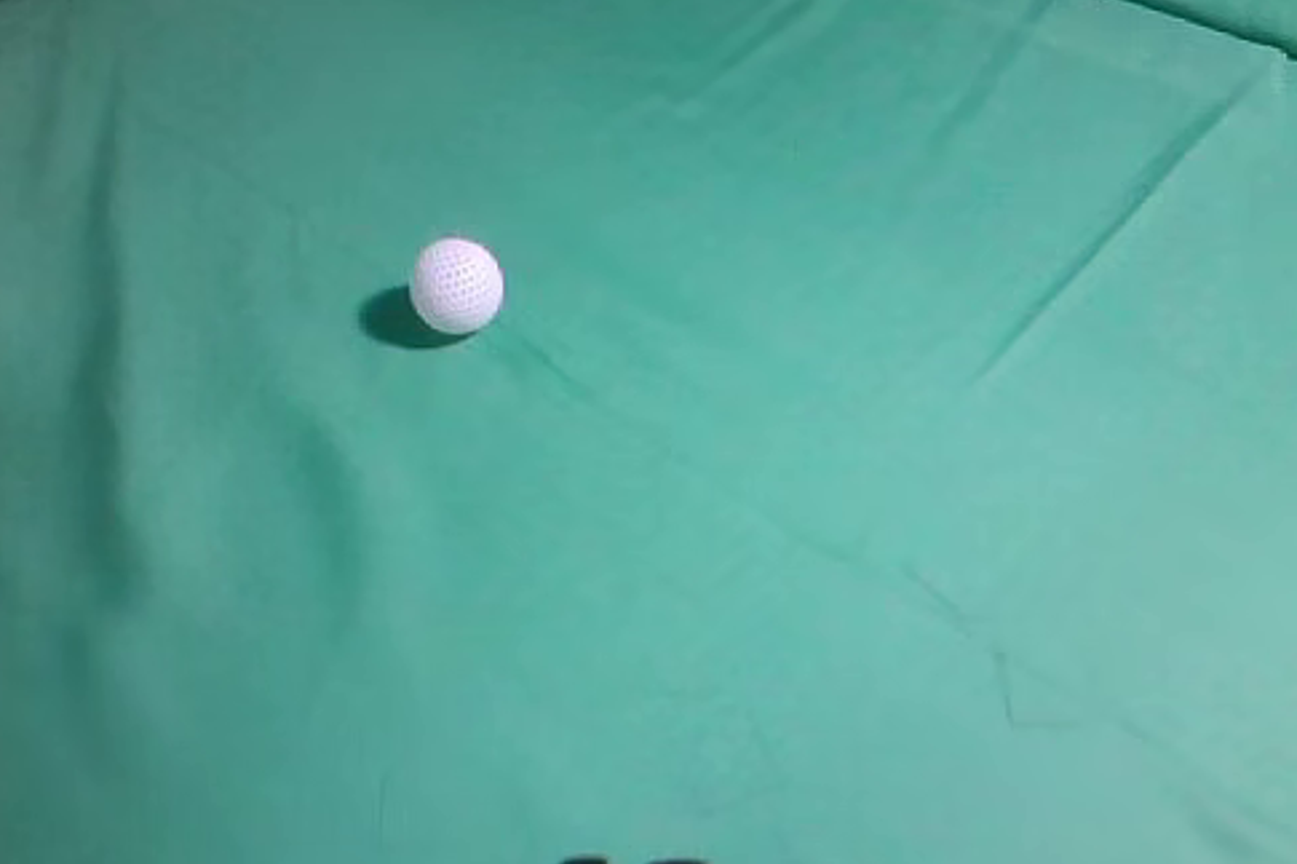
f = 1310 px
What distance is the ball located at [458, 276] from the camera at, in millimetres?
555 mm
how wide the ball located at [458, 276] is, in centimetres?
4.0 cm
